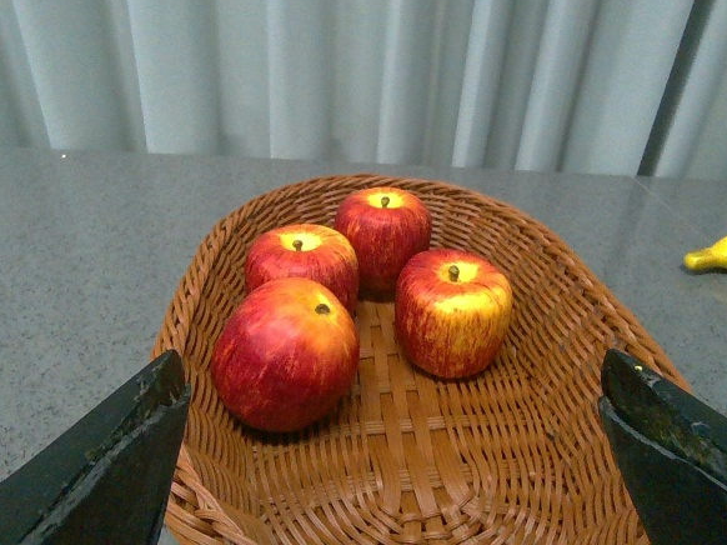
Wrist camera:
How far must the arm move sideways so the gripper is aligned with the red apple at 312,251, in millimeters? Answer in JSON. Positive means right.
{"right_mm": -24}
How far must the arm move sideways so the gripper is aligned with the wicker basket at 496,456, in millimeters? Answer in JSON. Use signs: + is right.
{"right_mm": 70}
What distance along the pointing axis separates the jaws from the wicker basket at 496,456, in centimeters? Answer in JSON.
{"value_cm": 8.8}
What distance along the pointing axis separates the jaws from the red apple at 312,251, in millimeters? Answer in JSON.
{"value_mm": 179}
